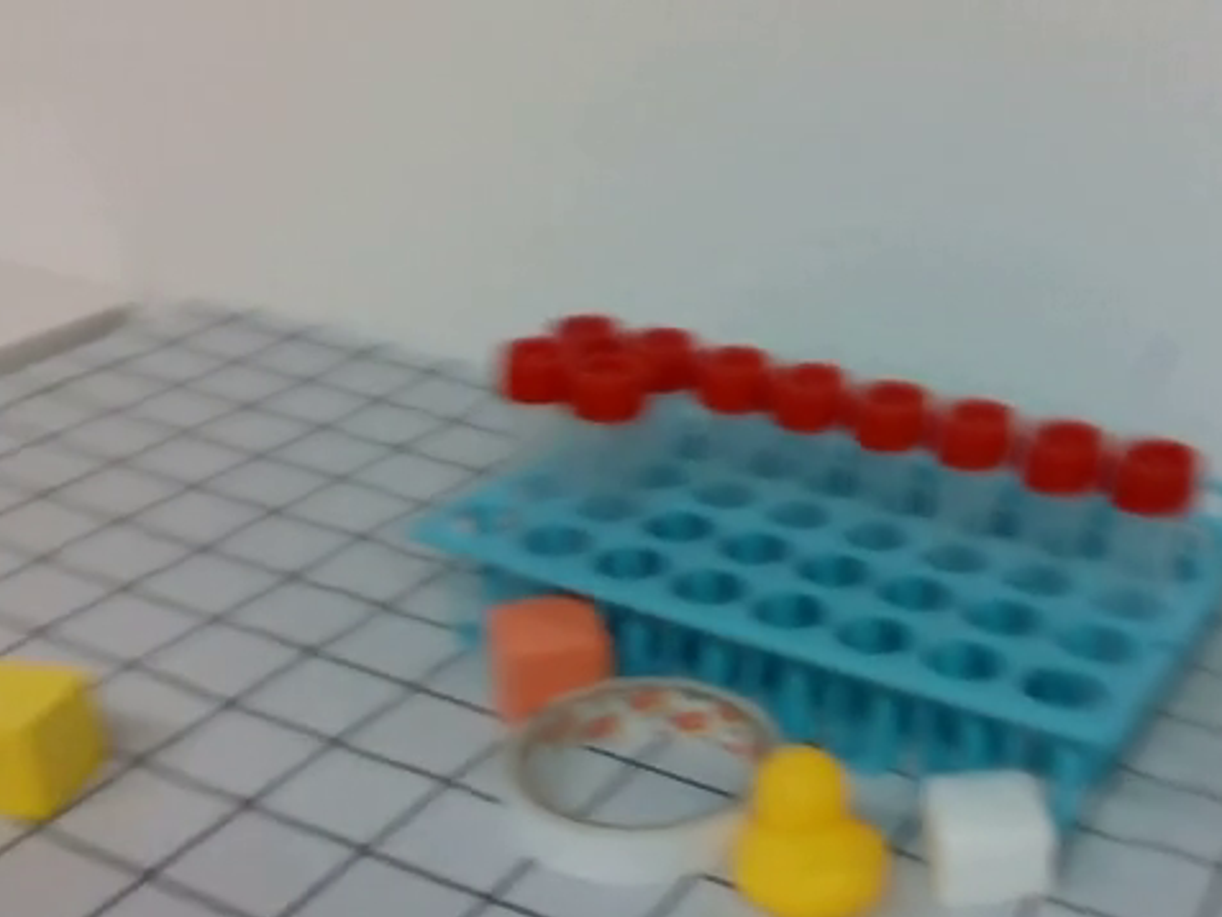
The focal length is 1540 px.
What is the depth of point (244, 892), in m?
0.436
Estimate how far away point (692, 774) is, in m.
0.485
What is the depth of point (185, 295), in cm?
83.5
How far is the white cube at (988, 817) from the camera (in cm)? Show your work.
True size ≈ 3.7 cm
Endpoints: (984, 772), (996, 902)
Apparent size = √((996 - 984)² + (902 - 772)²) = 131 px
Distance = focal length · true size / apparent size = 1540 · 3.7 / 131 = 43.5 cm
